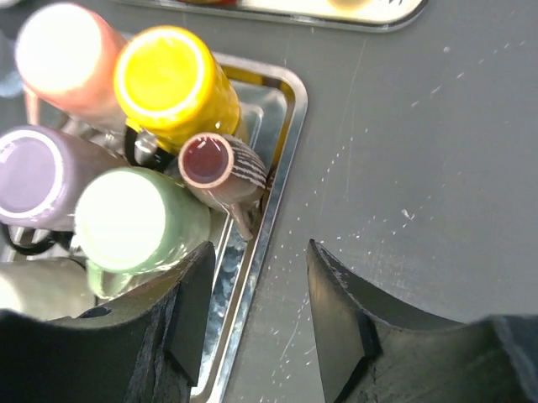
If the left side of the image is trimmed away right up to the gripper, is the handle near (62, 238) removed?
yes
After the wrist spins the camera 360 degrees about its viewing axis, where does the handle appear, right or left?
left
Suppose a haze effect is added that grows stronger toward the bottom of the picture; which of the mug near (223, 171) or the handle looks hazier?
the handle
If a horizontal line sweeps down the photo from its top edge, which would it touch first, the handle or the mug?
the mug
